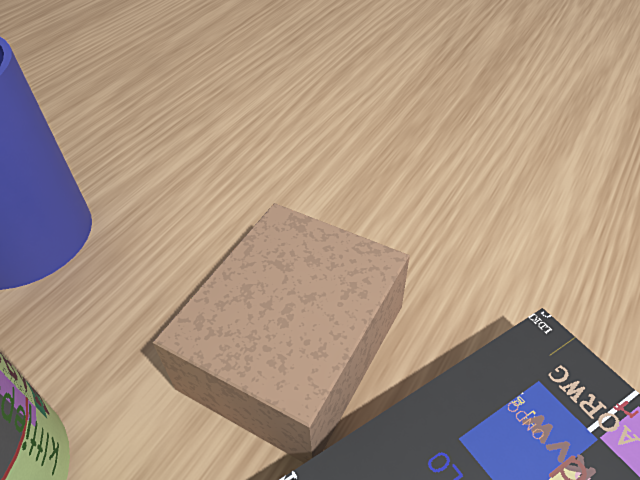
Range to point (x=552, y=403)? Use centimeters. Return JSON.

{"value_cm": 19.0}

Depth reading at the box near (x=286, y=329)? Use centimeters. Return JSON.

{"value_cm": 19.7}

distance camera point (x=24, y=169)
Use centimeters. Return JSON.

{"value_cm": 23.1}

